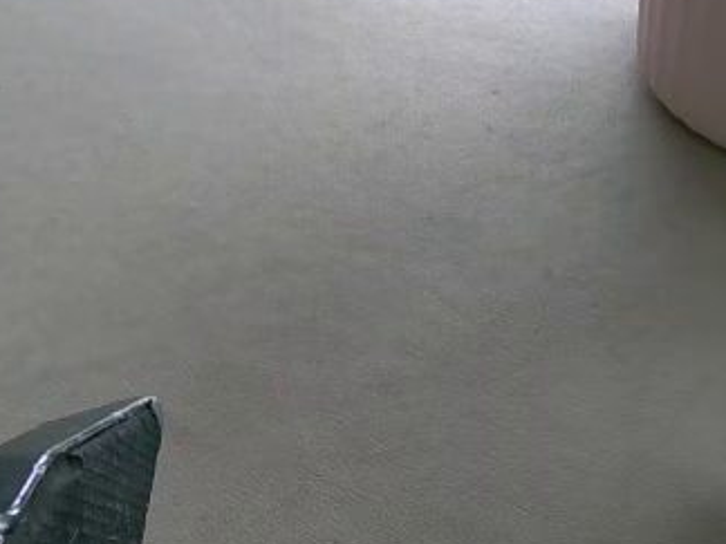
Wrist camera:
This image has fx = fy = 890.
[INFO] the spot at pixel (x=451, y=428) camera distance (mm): 118
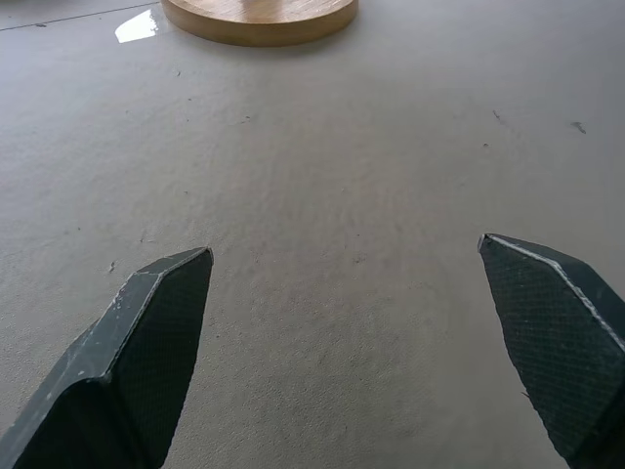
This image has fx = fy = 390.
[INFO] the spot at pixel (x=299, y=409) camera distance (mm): 108
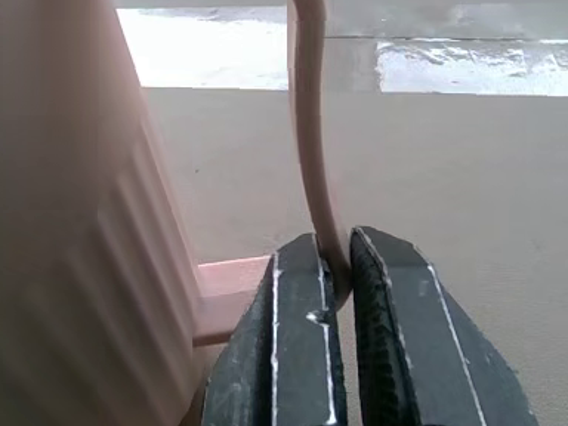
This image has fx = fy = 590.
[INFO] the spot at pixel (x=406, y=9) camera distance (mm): 230
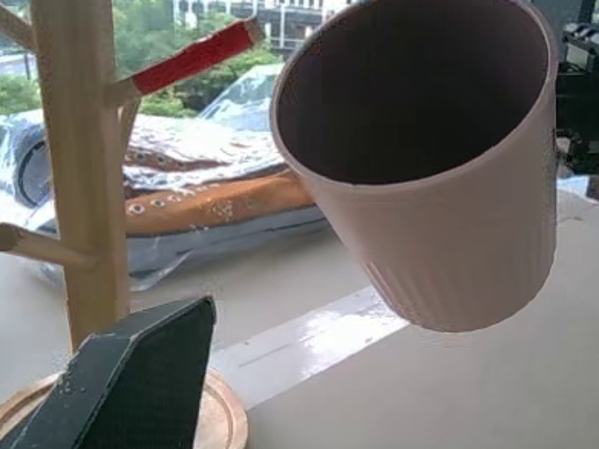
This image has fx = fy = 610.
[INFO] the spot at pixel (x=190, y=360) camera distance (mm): 91
